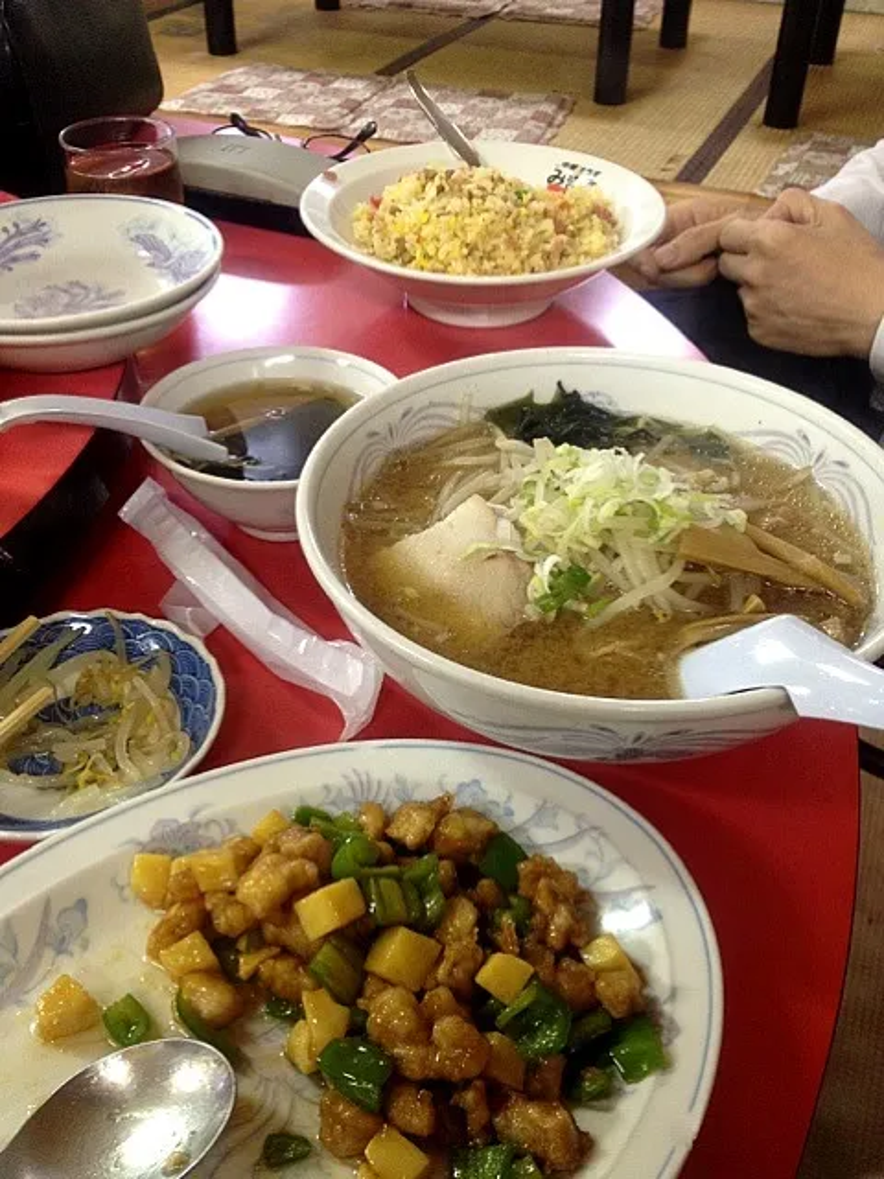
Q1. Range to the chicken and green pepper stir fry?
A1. 51.4 cm or so.

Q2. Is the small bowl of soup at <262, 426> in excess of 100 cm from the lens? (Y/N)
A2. N

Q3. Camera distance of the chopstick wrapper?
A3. It's about 63.0 cm away.

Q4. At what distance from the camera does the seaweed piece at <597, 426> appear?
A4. 65.7 cm or so.

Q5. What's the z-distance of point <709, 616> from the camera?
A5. It's about 57.8 cm away.

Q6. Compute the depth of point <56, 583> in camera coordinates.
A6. It's roughly 65.8 cm from the lens.

